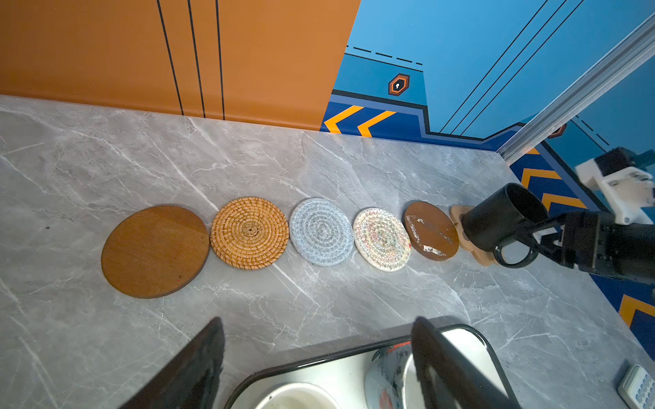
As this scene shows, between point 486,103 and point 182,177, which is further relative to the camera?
point 486,103

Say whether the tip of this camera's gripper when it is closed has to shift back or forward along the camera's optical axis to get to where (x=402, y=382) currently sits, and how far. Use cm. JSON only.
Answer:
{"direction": "forward", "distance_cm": 9.1}

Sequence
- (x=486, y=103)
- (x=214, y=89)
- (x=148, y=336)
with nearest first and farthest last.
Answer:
(x=148, y=336) → (x=214, y=89) → (x=486, y=103)

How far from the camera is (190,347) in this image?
76 millimetres

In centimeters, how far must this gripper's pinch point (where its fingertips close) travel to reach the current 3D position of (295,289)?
22.4

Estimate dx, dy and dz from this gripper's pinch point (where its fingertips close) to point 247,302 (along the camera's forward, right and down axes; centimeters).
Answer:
(18.9, -8.8, 6.7)

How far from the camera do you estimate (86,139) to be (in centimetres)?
33.8

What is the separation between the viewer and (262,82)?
1.374 feet

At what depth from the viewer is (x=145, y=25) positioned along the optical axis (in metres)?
0.325

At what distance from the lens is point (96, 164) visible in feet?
1.059

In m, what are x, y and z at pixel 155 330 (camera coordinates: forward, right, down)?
(0.245, -0.175, 0.130)

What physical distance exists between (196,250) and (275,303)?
11.7 cm

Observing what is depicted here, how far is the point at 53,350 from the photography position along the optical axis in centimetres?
21.7

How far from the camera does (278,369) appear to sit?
242mm

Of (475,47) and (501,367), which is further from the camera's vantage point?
(475,47)

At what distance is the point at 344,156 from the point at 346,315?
0.283m

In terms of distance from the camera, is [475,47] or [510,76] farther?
[510,76]

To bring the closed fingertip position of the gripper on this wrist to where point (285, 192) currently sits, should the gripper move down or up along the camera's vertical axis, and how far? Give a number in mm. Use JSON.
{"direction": "up", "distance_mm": 63}

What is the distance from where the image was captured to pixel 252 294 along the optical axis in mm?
290

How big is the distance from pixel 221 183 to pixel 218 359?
0.306 m

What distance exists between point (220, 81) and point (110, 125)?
181mm

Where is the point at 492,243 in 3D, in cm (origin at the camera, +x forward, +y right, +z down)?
(41.0, 30.9, 7.3)

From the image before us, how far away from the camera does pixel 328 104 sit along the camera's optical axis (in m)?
0.478

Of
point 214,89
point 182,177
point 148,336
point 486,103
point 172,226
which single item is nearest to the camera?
point 148,336

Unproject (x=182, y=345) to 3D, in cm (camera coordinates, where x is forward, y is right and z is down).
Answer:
(24.5, -14.6, 14.5)

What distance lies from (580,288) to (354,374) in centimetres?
51.6

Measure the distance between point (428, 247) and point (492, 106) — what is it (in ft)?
1.361
